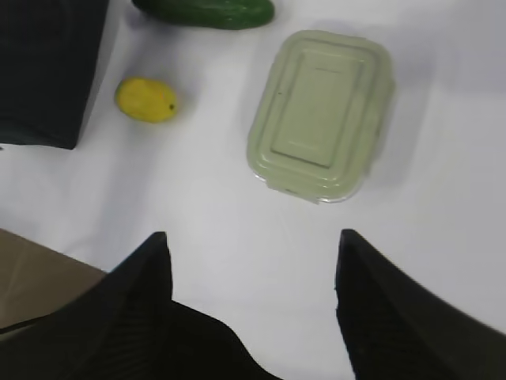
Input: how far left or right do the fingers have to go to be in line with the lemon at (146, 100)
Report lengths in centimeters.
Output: 10.1 cm to the left.
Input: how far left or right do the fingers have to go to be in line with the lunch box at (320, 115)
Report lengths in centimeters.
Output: 6.4 cm to the right.
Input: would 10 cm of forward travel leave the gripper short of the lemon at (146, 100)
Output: Yes.
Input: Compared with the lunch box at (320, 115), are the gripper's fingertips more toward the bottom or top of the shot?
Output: Bottom.
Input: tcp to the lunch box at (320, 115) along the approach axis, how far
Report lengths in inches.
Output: 8.9 in.
